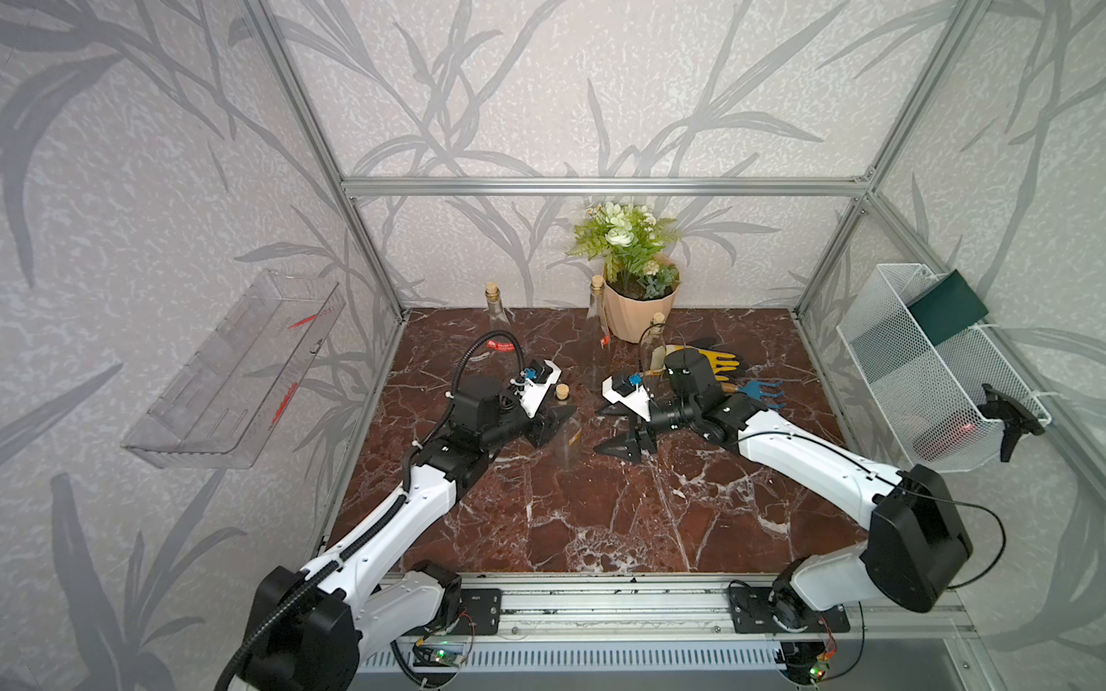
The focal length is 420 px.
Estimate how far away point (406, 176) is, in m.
0.957
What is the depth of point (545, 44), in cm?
77.4
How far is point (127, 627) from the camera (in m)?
0.532
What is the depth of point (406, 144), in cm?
90.6
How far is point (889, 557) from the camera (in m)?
0.436
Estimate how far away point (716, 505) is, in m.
0.876
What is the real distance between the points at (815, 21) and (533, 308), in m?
0.883
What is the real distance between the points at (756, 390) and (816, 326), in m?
0.337
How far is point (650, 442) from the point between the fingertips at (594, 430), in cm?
11.1
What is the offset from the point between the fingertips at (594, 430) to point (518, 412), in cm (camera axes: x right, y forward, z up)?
-12.4, -5.9, 4.1
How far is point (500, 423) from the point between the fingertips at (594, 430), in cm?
17.2
